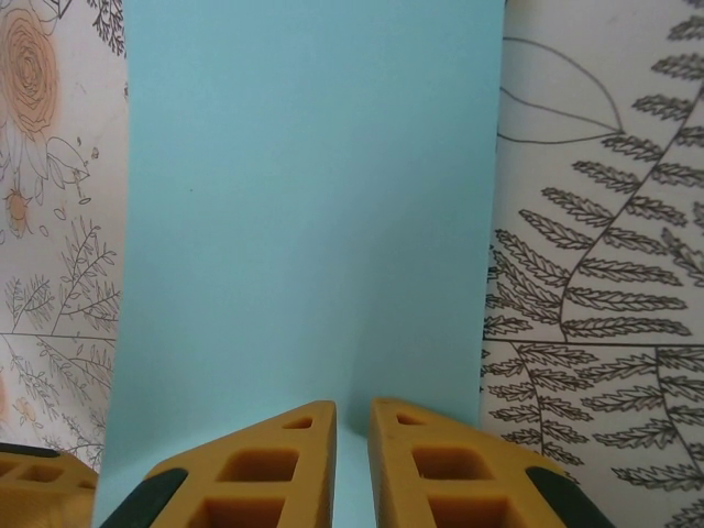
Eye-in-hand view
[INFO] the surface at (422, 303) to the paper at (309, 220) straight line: 30 millimetres.
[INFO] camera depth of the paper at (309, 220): 92 millimetres.
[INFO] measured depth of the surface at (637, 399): 66 millimetres.
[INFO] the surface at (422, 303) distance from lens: 81 millimetres.
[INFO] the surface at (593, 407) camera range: 69 millimetres.
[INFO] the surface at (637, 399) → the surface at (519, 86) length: 51 millimetres.
